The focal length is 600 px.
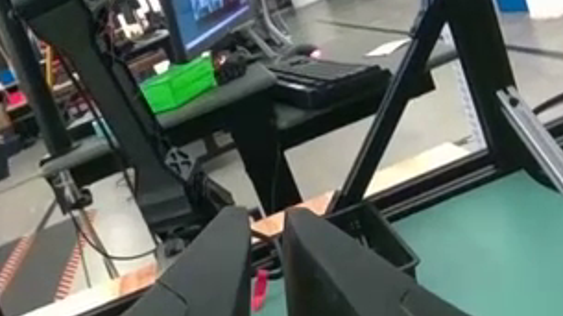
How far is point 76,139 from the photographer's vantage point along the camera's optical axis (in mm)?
1096

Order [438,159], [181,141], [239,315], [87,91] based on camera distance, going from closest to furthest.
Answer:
[239,315]
[87,91]
[438,159]
[181,141]

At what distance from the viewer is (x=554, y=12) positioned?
3.546 meters

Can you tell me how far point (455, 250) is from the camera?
2.011 feet

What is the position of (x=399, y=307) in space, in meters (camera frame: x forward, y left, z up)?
(0.071, -0.013, -0.017)

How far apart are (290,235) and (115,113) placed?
20.89 inches

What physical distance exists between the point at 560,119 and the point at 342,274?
721 mm

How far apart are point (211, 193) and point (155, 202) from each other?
2.59 inches

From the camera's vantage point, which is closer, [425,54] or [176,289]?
[176,289]

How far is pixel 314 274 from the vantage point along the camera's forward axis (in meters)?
0.082

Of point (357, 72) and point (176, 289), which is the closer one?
point (176, 289)

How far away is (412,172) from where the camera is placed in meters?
0.750

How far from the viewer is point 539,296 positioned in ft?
1.688

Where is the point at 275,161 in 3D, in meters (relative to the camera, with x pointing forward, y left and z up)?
(1.021, 0.013, -0.005)

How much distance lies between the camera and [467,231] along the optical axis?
2.075ft

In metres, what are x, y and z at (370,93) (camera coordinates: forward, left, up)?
(0.967, -0.137, 0.104)

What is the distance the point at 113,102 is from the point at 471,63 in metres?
0.380

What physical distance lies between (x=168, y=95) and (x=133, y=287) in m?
0.386

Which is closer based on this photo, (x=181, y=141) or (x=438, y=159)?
(x=438, y=159)

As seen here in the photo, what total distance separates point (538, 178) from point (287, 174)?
44.9 cm

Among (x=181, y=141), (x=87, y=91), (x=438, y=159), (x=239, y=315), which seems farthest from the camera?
(x=181, y=141)

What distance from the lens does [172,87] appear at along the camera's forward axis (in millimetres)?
1017

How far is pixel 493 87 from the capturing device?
0.668 m
